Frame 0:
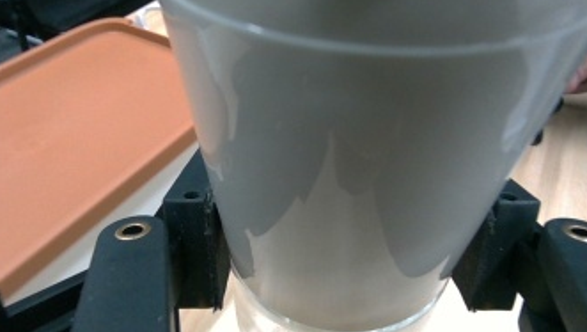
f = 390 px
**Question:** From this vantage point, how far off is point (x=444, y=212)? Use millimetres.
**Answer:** 63mm

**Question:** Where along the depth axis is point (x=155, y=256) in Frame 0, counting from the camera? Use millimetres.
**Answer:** 67mm

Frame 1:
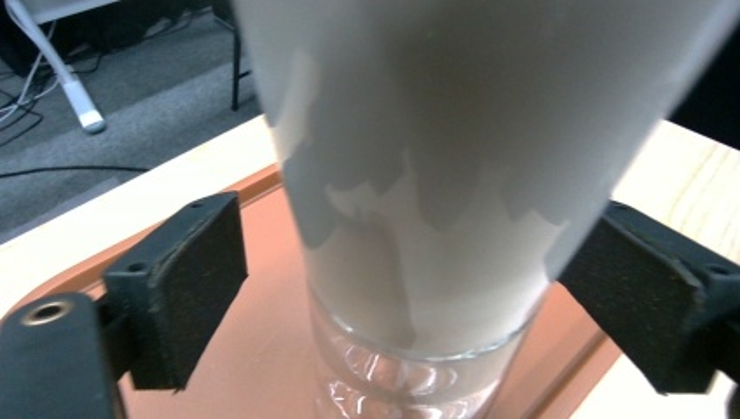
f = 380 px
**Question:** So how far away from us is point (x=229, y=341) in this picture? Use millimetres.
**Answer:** 162mm

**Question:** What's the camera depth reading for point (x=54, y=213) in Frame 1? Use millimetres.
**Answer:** 1137mm

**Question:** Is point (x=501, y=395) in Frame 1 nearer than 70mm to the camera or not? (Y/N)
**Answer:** N

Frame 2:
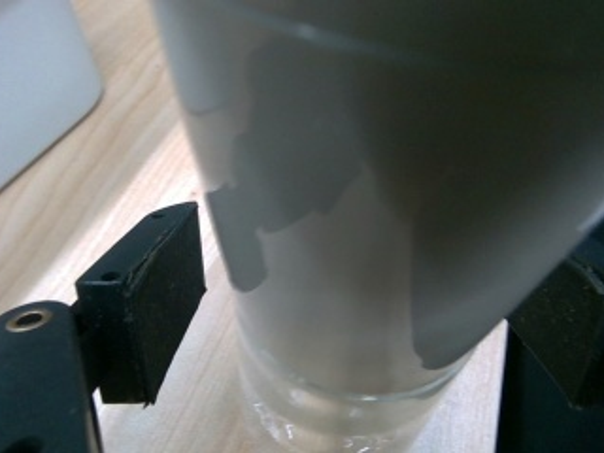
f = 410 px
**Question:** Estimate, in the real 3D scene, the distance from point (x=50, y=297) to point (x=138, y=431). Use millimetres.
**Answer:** 73mm

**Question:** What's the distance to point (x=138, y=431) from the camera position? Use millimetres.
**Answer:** 150mm

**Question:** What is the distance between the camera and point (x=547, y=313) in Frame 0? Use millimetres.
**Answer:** 72mm

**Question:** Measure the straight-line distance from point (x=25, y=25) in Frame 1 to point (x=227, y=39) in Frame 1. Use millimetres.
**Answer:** 728mm

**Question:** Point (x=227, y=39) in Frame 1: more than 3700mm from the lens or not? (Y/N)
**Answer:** N

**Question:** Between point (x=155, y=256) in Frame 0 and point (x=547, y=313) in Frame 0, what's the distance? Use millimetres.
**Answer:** 73mm

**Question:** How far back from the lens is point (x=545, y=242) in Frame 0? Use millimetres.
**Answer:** 73mm

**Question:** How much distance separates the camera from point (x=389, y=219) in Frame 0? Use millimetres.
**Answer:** 61mm

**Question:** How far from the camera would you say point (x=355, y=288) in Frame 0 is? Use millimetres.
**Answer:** 75mm

